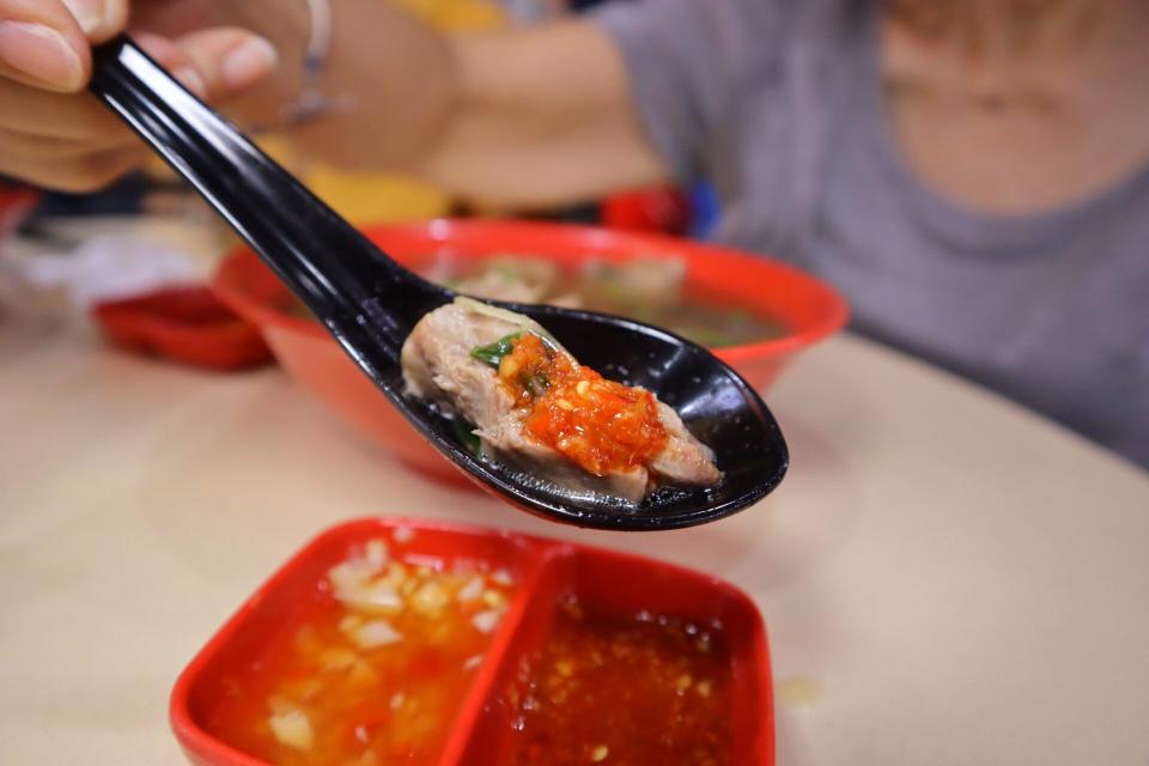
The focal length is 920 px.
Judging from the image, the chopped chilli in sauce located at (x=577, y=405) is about 0.03 m long.
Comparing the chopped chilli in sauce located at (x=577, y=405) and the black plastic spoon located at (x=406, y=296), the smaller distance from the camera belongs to the chopped chilli in sauce.
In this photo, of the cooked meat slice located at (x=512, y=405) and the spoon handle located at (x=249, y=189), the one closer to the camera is the cooked meat slice.
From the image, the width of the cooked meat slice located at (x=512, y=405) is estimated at 0.02 m.
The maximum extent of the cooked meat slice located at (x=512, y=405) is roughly 0.05 m.
